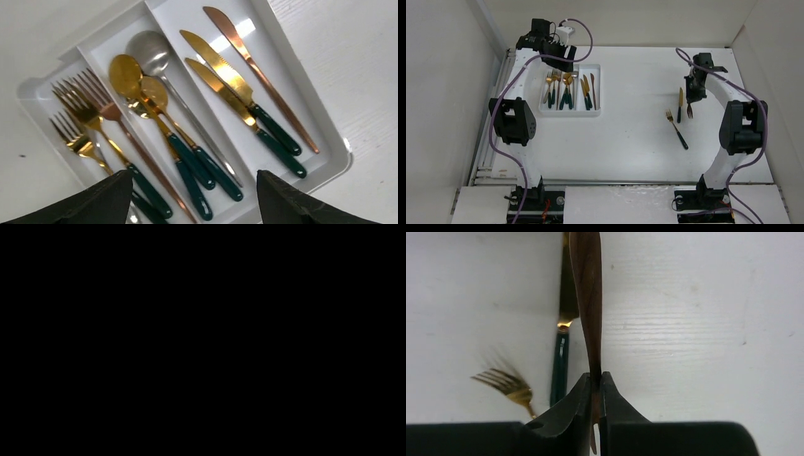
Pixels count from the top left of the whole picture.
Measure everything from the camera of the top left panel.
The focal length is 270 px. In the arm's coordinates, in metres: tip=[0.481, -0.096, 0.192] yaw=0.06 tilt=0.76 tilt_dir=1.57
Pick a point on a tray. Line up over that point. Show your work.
Tray: pixel (304, 74)
Going straight down, the gripper lands at: (189, 142)
Error right in the image ≈ 0.122 m
Error up in the image ≈ 0.073 m
Image right, in the arm's axes = (cos(yaw), sin(yaw)) = (cos(0.06), sin(0.06)) = (0.998, 0.060)
Image up, in the arm's axes = (-sin(yaw), cos(yaw)) = (-0.060, 0.998)
Move = error right × image right + error up × image up = 0.122 × (0.998, 0.060) + 0.073 × (-0.060, 0.998) = (0.117, 0.080) m
Target = tip + move = (0.481, -0.096) + (0.117, 0.080) = (0.598, -0.016) m
Length of the move = √(0.117² + 0.080²) = 0.142 m
Lined up already (within 0.02 m)? 0.142 ≥ 0.02, so no
